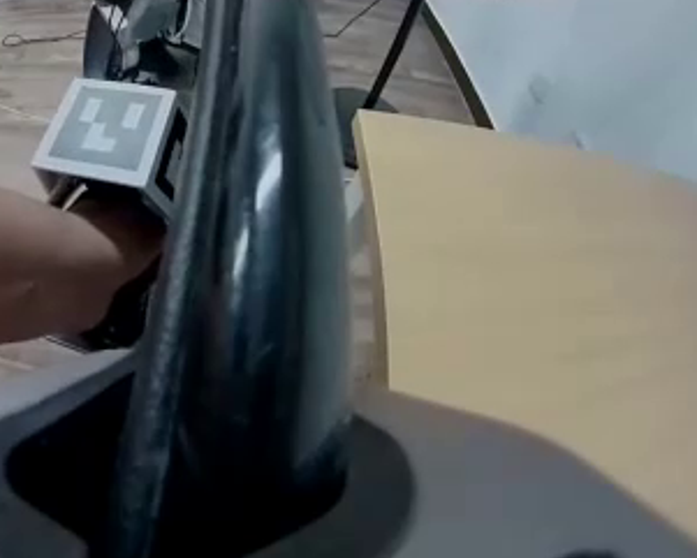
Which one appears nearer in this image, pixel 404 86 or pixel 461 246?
pixel 461 246

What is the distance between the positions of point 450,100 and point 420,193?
1.551 m

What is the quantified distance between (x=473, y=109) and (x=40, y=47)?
7.247 ft

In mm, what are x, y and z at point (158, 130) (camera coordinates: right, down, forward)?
(-90, -72, 144)

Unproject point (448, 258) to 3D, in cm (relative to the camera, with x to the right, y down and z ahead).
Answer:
(10.1, -1.9, 38.5)

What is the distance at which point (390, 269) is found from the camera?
35.5cm

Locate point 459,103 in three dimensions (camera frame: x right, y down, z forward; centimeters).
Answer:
(59.8, -81.8, 169.7)

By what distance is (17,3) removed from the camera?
1.006 metres

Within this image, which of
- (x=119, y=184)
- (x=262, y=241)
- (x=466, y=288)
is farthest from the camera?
(x=466, y=288)

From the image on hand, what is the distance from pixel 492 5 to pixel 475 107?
1.589 feet

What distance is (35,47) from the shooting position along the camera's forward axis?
39.26 inches

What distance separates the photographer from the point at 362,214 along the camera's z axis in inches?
18.48

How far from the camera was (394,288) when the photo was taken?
35.1cm

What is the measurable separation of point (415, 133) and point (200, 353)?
1.395 feet

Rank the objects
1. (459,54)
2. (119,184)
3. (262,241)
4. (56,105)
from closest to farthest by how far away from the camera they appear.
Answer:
(262,241) → (119,184) → (56,105) → (459,54)

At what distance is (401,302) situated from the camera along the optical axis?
349 mm

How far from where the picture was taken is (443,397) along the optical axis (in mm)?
340

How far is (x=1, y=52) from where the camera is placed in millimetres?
913

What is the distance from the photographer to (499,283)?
39.9cm

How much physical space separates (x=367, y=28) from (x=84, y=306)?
2.075 meters

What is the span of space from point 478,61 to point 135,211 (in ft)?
6.225

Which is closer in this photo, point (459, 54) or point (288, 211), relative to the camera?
point (288, 211)

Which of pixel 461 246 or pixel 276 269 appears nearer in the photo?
pixel 276 269
